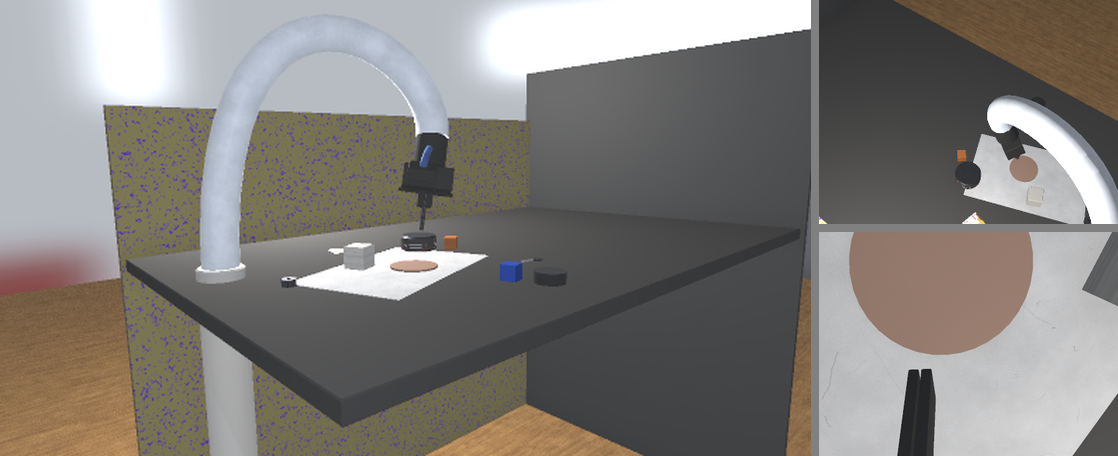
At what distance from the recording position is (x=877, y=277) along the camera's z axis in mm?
168

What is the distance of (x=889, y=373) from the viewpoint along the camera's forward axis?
0.193 meters

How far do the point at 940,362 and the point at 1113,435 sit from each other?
14.3cm

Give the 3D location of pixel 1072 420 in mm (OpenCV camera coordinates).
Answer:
(72, 53, 231)

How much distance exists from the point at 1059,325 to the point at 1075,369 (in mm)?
34

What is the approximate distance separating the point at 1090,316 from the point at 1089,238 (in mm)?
47

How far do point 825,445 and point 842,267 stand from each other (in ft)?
0.367

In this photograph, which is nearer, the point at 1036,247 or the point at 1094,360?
the point at 1036,247

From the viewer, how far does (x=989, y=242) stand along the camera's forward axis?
17.1 cm

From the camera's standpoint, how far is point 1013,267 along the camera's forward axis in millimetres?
179

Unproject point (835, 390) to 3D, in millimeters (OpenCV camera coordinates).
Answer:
(-77, 27, 191)

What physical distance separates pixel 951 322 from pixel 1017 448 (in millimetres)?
106

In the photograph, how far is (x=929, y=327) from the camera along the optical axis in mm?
183

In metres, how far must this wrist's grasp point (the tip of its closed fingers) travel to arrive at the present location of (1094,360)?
0.136

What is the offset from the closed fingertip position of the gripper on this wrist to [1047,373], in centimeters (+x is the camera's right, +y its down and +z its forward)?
(6.7, 0.5, 9.3)

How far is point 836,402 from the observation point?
194mm

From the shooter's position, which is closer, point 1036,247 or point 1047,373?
point 1036,247

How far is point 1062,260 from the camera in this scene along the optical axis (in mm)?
186

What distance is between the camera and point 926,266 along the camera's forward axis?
0.558ft

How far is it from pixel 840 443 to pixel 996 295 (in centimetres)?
13.2

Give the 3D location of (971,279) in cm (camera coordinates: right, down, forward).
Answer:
(0.1, -3.5, 17.7)

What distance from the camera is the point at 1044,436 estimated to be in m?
0.232
